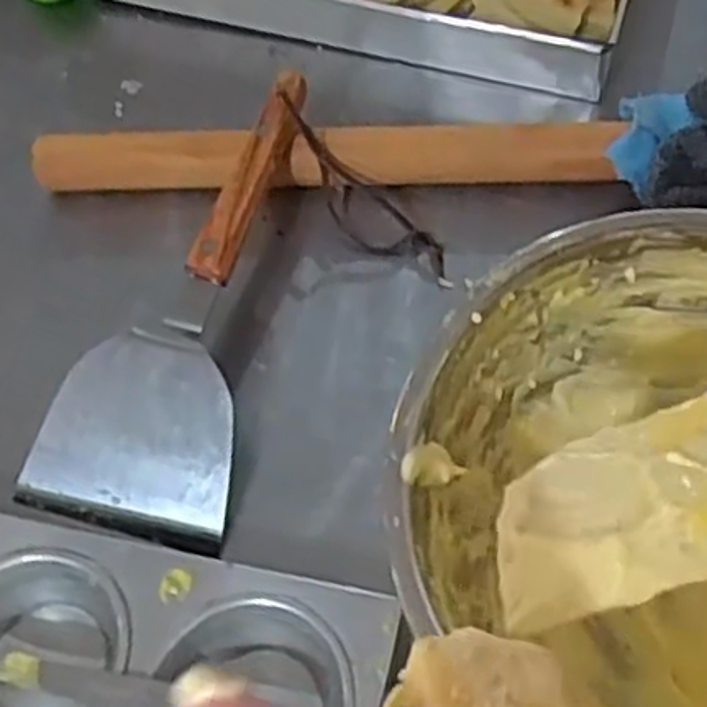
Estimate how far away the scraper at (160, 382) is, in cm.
44.0
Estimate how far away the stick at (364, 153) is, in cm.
48.3
